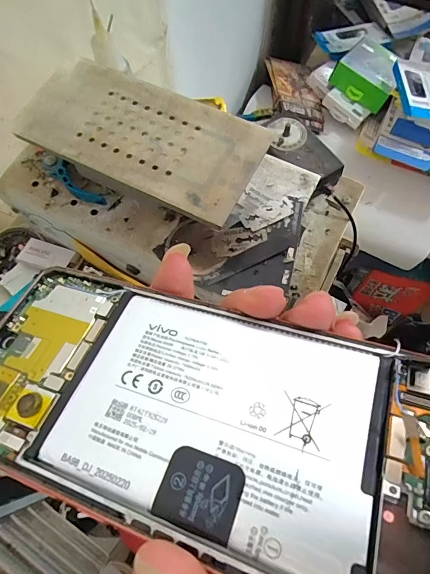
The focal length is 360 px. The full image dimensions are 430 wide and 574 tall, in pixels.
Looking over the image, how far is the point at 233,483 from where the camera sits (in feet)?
0.33

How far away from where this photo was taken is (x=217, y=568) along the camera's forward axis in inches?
3.55

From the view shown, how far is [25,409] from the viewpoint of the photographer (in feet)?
0.40

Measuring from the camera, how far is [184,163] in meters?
0.24

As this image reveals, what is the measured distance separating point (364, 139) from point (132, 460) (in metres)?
0.94

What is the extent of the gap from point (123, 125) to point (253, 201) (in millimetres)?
109

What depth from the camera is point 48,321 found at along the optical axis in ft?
0.48

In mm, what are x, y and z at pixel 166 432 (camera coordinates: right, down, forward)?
(-15, 44, 111)

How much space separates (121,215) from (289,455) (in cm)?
23.5

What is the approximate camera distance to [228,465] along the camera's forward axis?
103 millimetres

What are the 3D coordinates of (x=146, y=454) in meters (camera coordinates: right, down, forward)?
(-0.020, 0.050, 0.108)

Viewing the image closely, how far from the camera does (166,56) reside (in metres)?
0.58

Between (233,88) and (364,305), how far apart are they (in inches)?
31.99

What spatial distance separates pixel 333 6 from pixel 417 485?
1.30m

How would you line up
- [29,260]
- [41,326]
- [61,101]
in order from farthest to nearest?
[29,260] > [61,101] > [41,326]

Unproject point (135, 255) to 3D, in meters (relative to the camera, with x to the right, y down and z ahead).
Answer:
(-0.061, -0.024, 0.281)

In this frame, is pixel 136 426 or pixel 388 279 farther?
pixel 388 279

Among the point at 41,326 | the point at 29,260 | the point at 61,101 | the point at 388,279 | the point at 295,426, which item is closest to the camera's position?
the point at 295,426

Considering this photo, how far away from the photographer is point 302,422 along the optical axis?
0.354ft

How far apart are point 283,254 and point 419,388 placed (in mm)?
169

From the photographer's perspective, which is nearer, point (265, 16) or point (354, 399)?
point (354, 399)

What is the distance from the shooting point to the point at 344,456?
0.10 meters

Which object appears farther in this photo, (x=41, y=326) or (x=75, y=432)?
(x=41, y=326)
